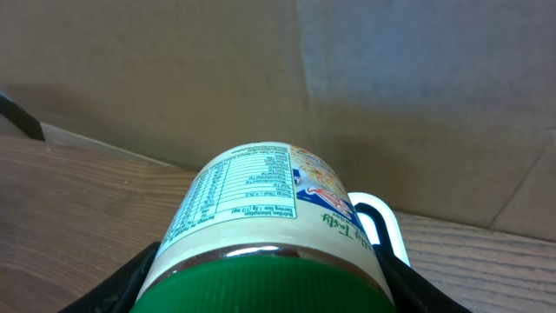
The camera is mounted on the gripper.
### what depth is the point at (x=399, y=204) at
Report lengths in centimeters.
The camera is 25.6 centimeters from the point at (x=399, y=204).

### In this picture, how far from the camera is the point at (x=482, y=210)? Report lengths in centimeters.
21.9 centimeters from the camera.

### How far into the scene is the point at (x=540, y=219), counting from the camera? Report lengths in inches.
Somewhere near 8.0 inches.

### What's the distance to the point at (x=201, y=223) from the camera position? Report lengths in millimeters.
About 72 millimeters from the camera.

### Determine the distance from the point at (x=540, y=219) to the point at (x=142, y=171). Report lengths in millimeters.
~412 millimeters

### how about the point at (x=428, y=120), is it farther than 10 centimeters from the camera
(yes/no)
yes

